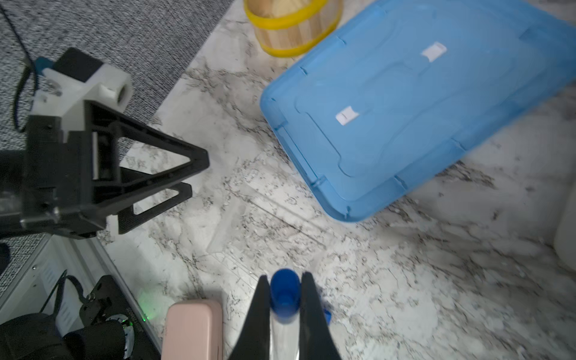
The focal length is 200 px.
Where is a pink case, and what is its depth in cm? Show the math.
Pixel: (193, 329)
Opposite edges: (164, 329), (222, 329)
Apparent span = 222 - 164 = 58 px
True span: about 7.1 cm
Depth = focal length * true span / apparent span = 200 * 7.1 / 58 = 24.5 cm
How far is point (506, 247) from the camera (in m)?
0.198
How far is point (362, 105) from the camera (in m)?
0.282
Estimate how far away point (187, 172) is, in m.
0.154
